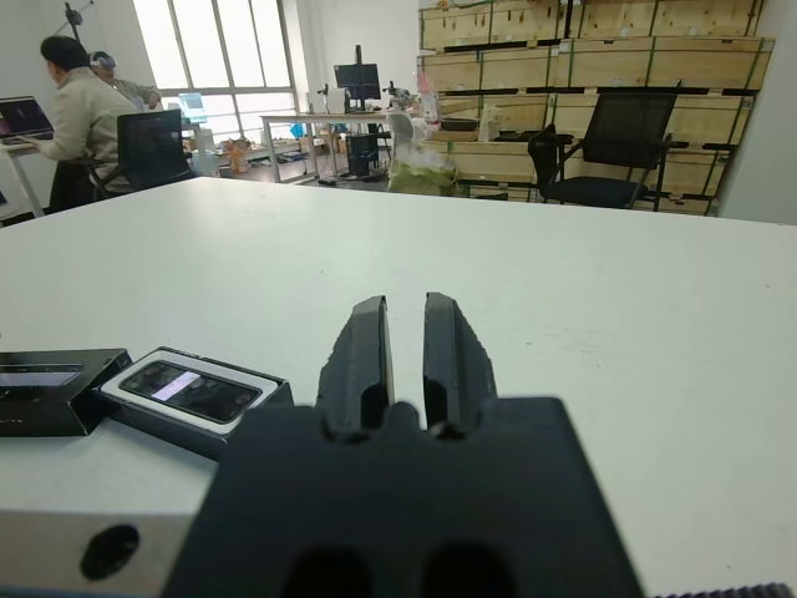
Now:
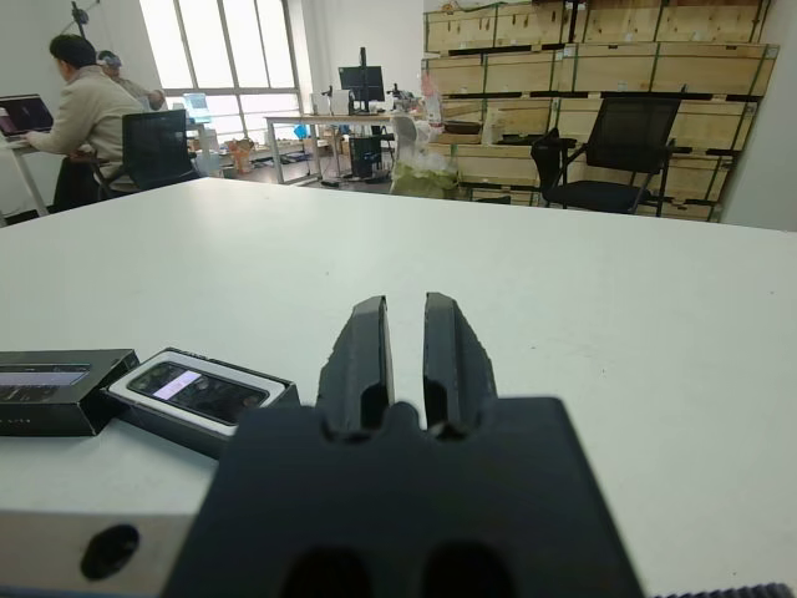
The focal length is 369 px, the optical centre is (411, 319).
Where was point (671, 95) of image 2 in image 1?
[667, 89]
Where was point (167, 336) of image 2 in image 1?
[161, 337]
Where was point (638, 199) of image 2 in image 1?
[635, 195]
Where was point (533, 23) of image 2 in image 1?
[529, 18]
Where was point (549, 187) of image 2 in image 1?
[546, 183]
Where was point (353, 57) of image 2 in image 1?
[348, 55]
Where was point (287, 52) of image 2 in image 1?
[282, 51]
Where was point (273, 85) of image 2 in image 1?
[268, 84]
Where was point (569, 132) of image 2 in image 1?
[566, 128]
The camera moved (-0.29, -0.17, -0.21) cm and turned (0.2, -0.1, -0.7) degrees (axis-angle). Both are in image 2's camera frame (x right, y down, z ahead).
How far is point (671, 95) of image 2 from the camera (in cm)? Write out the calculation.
Match in image 1: (667, 89)
Lens distortion: small
Without the rotation = (667, 89) rotated by (-0.2, 0.1, 0.7) degrees = (670, 94)
Parallax in x = 670 - 671 = -1 px, too small to triangulate
Depth by eye ≈ 219.8 cm
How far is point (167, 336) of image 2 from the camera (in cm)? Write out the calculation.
Match in image 1: (161, 337)
Lens distortion: small
Without the rotation = (161, 337) rotated by (-0.2, 0.1, 0.7) degrees = (162, 335)
Parallax in x = 162 - 167 = -5 px, too small to triangulate
Depth by eye ≈ 30.4 cm
